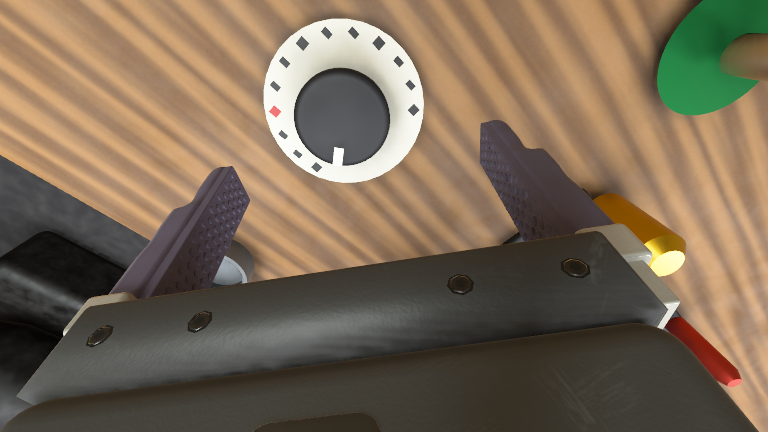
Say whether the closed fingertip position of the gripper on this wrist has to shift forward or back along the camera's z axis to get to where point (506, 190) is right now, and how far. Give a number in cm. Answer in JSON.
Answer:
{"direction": "back", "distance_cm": 3.0}

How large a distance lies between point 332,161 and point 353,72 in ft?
0.184

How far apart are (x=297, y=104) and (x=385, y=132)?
2.19 inches

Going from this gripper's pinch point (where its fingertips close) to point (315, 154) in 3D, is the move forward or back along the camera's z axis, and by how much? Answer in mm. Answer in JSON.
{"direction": "forward", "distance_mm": 62}

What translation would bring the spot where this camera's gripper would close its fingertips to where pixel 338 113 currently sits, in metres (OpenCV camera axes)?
(-0.016, -0.038, 0.049)

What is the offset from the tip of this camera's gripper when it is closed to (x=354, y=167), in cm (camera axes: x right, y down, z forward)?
(-1.1, -1.3, 9.9)

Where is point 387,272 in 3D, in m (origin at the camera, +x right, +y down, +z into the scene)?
(0.001, 0.011, 0.065)

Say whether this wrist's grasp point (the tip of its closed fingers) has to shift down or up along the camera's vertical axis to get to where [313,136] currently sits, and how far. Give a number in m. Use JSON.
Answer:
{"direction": "up", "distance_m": 0.026}

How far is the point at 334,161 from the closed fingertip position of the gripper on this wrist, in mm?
67

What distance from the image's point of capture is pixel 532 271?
0.197 feet

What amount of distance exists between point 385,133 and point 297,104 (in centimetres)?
5.6

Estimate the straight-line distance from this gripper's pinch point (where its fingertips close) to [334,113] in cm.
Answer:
6.5

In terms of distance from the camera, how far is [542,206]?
9.3 centimetres

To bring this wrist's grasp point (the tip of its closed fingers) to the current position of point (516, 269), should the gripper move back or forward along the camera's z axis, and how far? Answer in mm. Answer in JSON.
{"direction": "back", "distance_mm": 89}

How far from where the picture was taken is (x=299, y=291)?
6.5 cm

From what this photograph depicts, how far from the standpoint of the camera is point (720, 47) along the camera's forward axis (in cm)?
21.2

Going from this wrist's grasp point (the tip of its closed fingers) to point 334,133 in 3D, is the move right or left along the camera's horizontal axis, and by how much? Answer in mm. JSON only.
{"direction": "left", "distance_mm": 19}

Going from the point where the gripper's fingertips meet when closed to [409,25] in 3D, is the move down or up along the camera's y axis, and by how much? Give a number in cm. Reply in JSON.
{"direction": "up", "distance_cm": 9.7}

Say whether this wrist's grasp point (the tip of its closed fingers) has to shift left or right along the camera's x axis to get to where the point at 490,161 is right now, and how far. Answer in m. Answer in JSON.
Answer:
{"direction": "right", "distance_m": 0.055}

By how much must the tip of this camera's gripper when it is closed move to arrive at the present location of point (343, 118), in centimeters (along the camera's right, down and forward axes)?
(-1.3, -3.6, 5.1)
